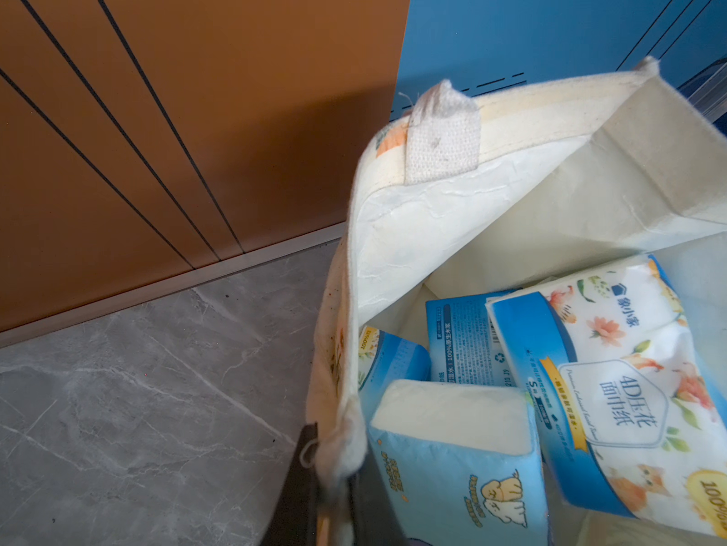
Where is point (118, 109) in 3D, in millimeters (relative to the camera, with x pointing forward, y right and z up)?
(210, -183, 114)

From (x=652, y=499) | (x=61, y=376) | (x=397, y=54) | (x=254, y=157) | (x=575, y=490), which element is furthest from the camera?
(x=61, y=376)

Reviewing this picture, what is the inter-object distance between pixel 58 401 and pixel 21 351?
8.6 cm

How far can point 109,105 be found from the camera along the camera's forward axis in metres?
0.206

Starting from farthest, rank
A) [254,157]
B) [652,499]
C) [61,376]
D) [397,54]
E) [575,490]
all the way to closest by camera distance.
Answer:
[61,376], [254,157], [397,54], [575,490], [652,499]

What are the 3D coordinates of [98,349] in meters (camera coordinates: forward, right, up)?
(0.348, -0.325, -0.088)

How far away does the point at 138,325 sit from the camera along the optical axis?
362 millimetres

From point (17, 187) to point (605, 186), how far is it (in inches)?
16.44

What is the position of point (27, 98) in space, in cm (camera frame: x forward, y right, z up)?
(18.2, -22.4, 10.8)

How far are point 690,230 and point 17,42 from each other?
381mm

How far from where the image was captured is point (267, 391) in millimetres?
348

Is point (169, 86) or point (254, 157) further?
point (254, 157)

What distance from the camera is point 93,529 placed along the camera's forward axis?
28.5 cm

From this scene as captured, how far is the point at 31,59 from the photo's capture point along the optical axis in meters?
0.167

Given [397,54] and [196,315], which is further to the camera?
[196,315]

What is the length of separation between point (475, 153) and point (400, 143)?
0.036m

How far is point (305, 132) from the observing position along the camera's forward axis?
0.299 m

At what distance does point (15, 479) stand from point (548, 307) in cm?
52.8

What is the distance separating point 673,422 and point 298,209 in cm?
36.6

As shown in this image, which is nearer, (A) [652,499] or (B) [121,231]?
(A) [652,499]

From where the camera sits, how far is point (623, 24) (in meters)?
0.337

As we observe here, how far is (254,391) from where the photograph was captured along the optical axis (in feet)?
1.136

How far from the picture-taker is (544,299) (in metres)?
0.213
